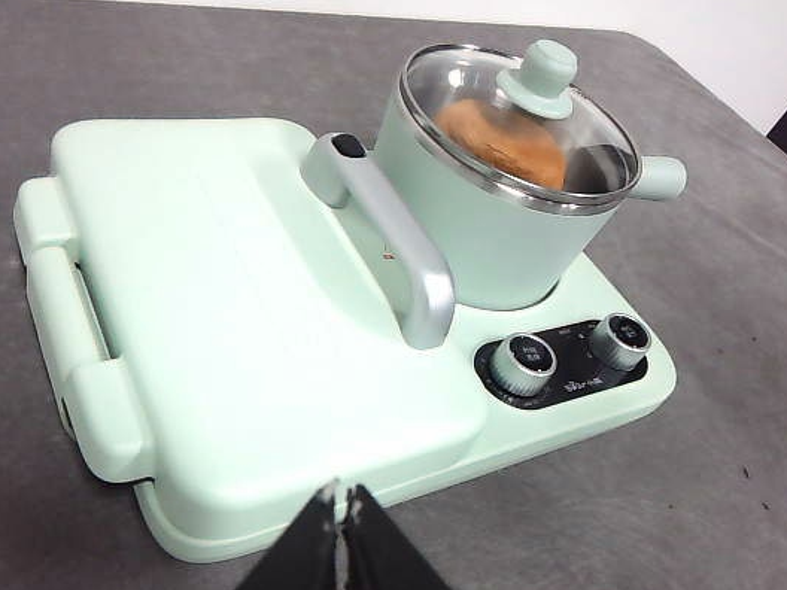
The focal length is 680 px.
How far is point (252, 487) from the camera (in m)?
0.273
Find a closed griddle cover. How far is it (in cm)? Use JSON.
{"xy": [225, 285], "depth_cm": 33.6}
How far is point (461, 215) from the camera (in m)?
0.384
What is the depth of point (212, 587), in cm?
32.8
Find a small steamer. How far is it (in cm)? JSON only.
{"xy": [488, 213], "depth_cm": 37.7}
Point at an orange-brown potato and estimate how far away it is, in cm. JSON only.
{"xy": [500, 140], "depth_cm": 41.1}
